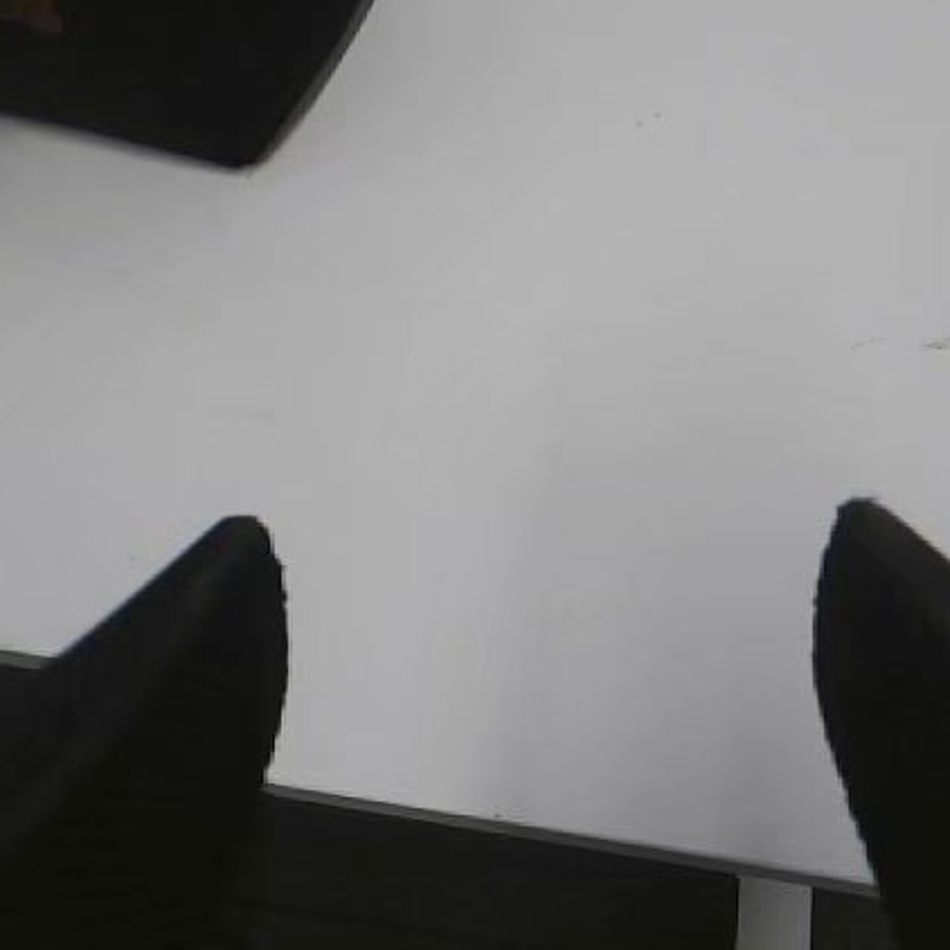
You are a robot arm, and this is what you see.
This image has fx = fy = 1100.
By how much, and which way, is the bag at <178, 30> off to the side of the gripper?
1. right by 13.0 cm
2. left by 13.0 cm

2

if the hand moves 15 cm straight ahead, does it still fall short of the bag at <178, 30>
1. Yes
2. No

1

